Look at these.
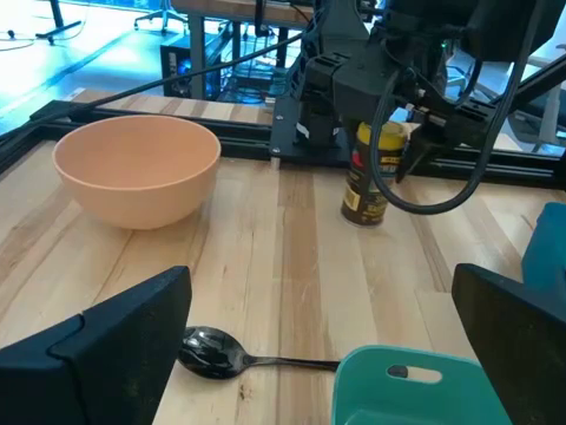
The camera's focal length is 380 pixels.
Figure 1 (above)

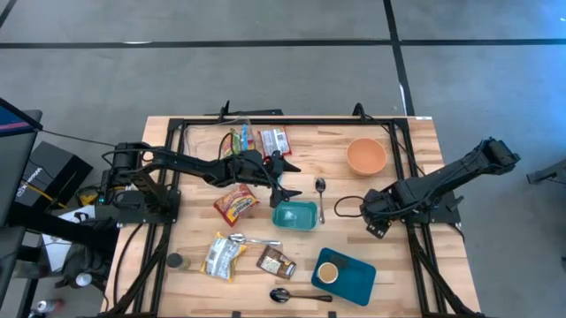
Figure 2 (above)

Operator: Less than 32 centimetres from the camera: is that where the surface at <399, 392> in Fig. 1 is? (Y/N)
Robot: Y
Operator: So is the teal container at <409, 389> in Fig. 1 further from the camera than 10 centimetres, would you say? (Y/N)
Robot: Y
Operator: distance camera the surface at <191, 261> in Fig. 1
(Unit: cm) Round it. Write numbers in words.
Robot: Thirty-five centimetres
